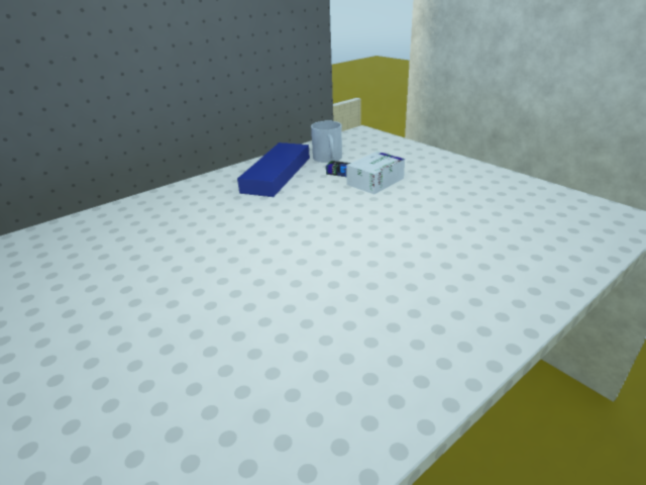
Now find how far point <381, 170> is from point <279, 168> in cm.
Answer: 24.4
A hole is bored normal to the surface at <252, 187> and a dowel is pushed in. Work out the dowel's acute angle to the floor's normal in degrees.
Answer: 90
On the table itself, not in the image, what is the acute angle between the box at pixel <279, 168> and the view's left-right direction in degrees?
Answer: 72
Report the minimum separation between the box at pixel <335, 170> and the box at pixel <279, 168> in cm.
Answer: 7.7
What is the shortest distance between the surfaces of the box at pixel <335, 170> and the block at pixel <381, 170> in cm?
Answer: 1.9
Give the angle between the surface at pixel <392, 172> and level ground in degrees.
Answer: 89
